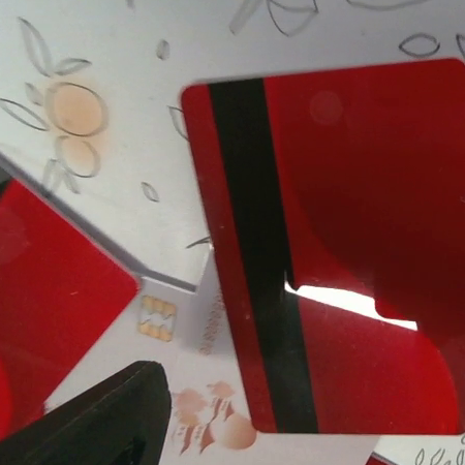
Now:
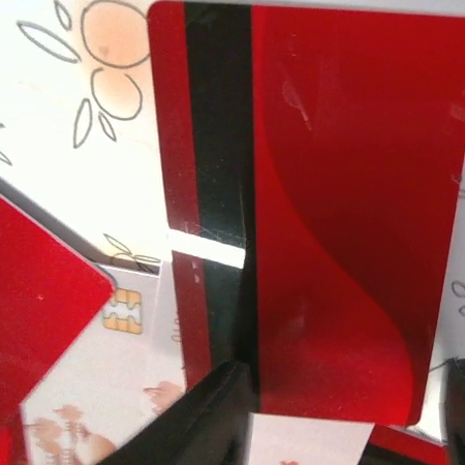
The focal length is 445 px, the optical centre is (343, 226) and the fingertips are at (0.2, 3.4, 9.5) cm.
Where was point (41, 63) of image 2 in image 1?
[18, 130]
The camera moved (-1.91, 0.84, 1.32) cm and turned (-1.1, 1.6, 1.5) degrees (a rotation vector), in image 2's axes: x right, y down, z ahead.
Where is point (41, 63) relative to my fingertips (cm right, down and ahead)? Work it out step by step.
Match in image 1: (18, 130)
Lens distortion: small
Corrected for the turn = (18, 130) rotated by (1.1, -1.6, -1.5) degrees = (-5, 128)
Parallax in y = 128 − 63 = 65 px
Pixels from centre = 128 − 226 = -98 px
Depth = (focal length × move down − pixels from centre × move ahead) / parallax = (445 × 0.84 − (-98) × 1.32) / 65 = (373.8 − (-129.36)) / 65 = 503.16 / 65 = 7.7 cm
Right of the camera = (x − centre x) × depth / focal length = (41 − 343) × 7.7 / 445 = -5.2 cm
Down from the camera = (y − centre y) × depth / focal length = (63 − 226) × 7.7 / 445 = -2.8 cm
From the fingertips = (right, down, depth) − fingertips = (-5.2, -2.8, 7.7) − (0.2, 3.4, 9.5) = (-5.4, -6.2, -1.8) cm
Would the fingertips close on that exact spot? no
